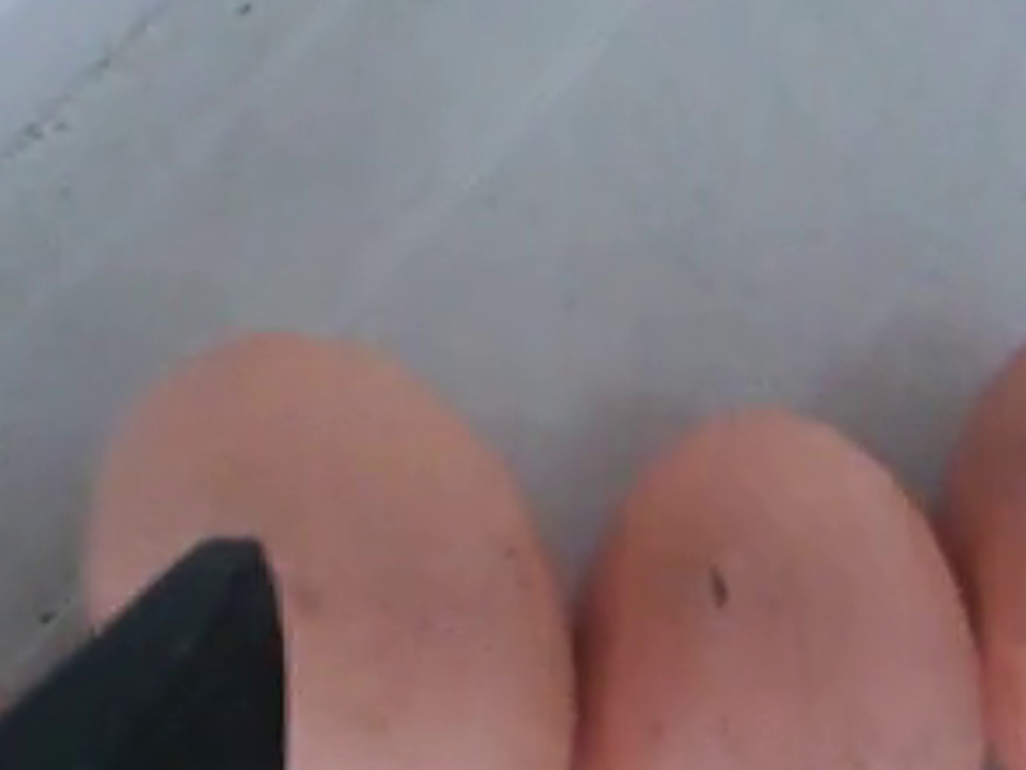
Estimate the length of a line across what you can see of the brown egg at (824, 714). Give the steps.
Physical span ≈ 3.9 cm
Edge pixels: (586, 714), (978, 714)
Span in pixels = 978 - 586 = 392 px
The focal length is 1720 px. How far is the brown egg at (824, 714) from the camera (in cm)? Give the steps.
Distance = focal length · physical span / span in pixels = 1720 · 3.9 / 392 = 17.1 cm
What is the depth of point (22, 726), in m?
0.090
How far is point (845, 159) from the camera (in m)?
0.221
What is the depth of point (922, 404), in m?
0.219
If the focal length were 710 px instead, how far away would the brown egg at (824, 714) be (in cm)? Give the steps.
Distance = focal length · physical span / span in pixels = 710 · 3.9 / 392 = 7.1 cm
